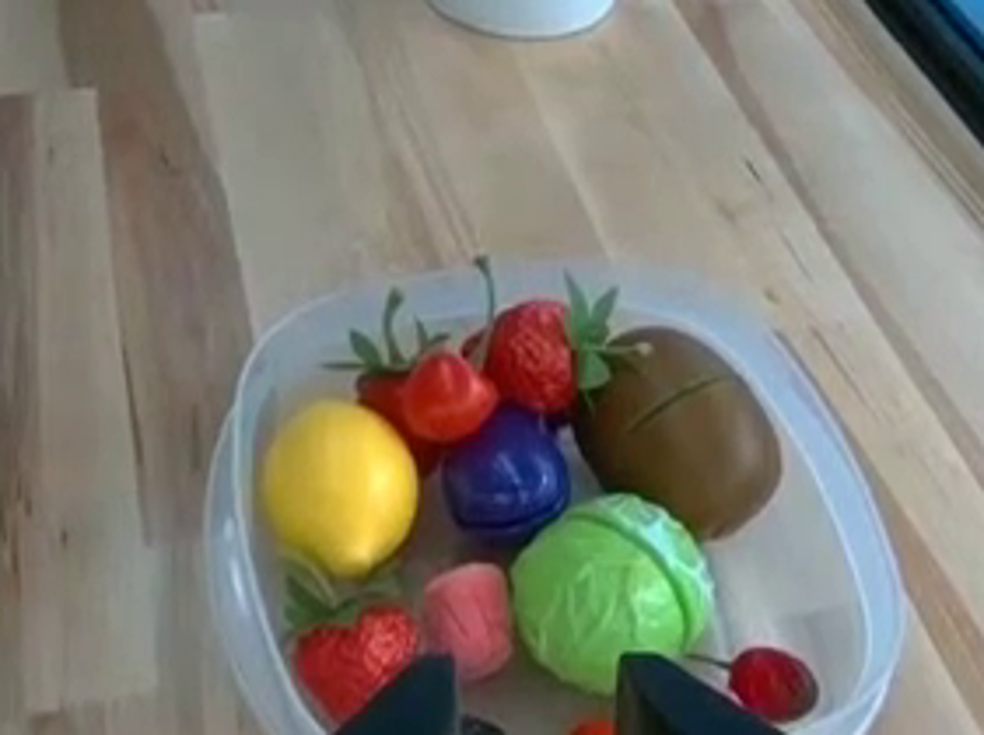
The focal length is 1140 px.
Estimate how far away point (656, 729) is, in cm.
8.9
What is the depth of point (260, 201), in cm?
43.1
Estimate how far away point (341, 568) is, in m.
0.30
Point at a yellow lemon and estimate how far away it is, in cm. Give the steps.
Pixel: (341, 467)
Opposite edges: (281, 428), (398, 545)
Span in the image = √((398 - 281)² + (545 - 428)²) = 165 px
Actual span ≈ 4.4 cm
Distance from the camera = focal length × actual span / span in the image = 1140 × 4.4 / 165 = 30.4 cm
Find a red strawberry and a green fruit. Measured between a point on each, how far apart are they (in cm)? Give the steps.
Red strawberry: pixel (358, 645), depth ≈ 28.1 cm
Green fruit: pixel (614, 575), depth ≈ 28.8 cm
Difference in the image plane ≈ 6.6 cm
Depth difference = 28.8 - 28.1 = 0.7 cm
Distance = √(difference in the image plane² + depth difference²) = √(6.6² + 0.7²) = 6.6 cm
